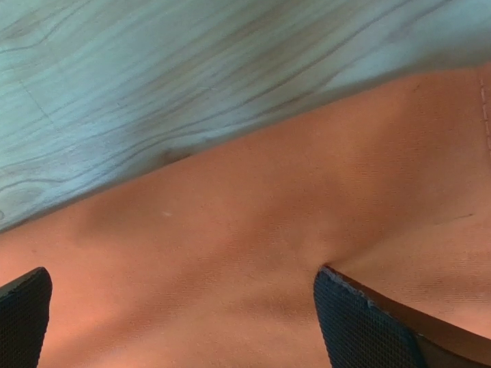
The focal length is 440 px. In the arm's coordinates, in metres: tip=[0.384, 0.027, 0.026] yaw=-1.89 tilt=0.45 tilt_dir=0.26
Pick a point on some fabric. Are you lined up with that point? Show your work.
Fabric: pixel (418, 186)
Spot straight below the gripper: (193, 254)
Offset right in the image ≈ 0.066 m
Offset up in the image ≈ 0.035 m
Image right, in the arm's axes = (cos(yaw), sin(yaw)) = (cos(-1.89), sin(-1.89)) = (-0.314, -0.949)
Image up, in the arm's axes = (-sin(yaw), cos(yaw)) = (0.949, -0.314)
Move = offset right × image right + offset up × image up = 0.066 × (-0.314, -0.949) + 0.035 × (0.949, -0.314) = (0.012, -0.074) m
New position = tip + move = (0.384, 0.027) + (0.012, -0.074) = (0.396, -0.047) m
Length of the move = √(0.012² + (-0.074)²) = 0.075 m
Lined up (within 0.02 m)? 0.075 ≥ 0.02, so no
